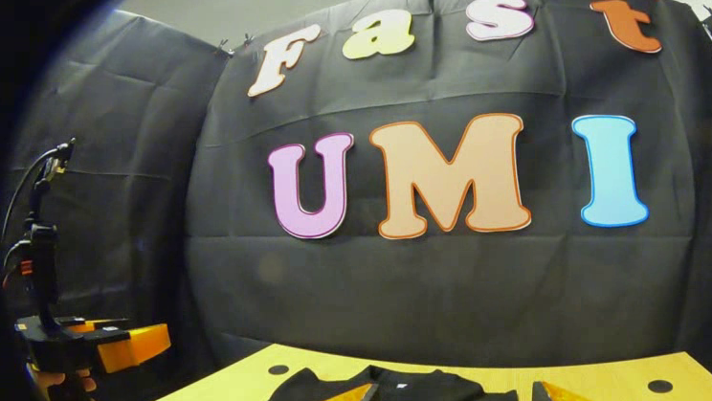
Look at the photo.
- How much distance separates the camera from the point at (292, 94), in cm?
- The point at (292, 94) lies at roughly 94.4 centimeters from the camera.
- So how far away from us is the point at (665, 146) in this picture, in cm?
- The camera is separated from the point at (665, 146) by 45.9 centimeters.
- So how far away from us is the point at (545, 168) in this picture, in cm?
- The distance between the lens and the point at (545, 168) is 59.1 centimeters.
- What's the difference between how far the point at (404, 40) is and how far the point at (491, 105) is from the camera, in cm?
- Compared with the point at (491, 105), the point at (404, 40) is farther from the lens by 14.4 centimeters.
- From the camera, how far is the point at (603, 112), in cm?
- The camera is separated from the point at (603, 112) by 54.6 centimeters.
- i need the depth for the point at (378, 186)
Use cm.
- The range from the camera to the point at (378, 186) is 75.4 centimeters.
- How far does the point at (292, 94) sit from the point at (545, 168), in cm?
- The actual distance between the point at (545, 168) and the point at (292, 94) is close to 76.6 centimeters.
- Measure how far the point at (603, 112) and the point at (491, 105) are from each other. Use cm.
- distance from the point at (603, 112) to the point at (491, 105) is roughly 26.7 centimeters
